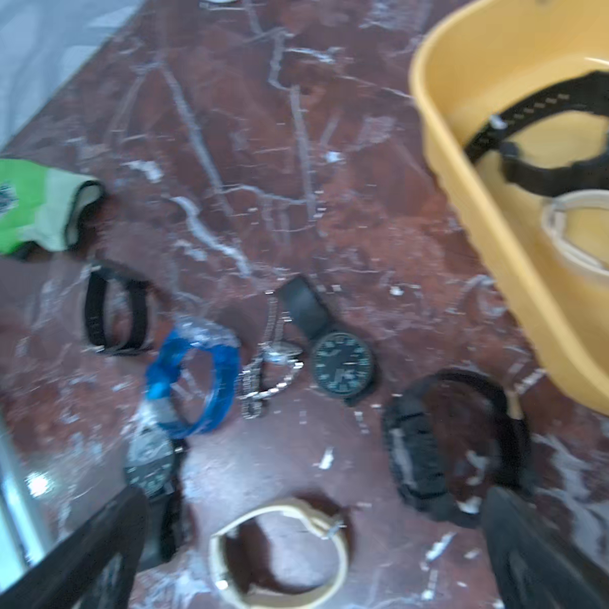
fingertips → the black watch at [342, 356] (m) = 0.131
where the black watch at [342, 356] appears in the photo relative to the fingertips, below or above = above
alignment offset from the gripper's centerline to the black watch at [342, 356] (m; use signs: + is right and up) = (0.018, -0.039)
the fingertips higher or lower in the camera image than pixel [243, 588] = higher
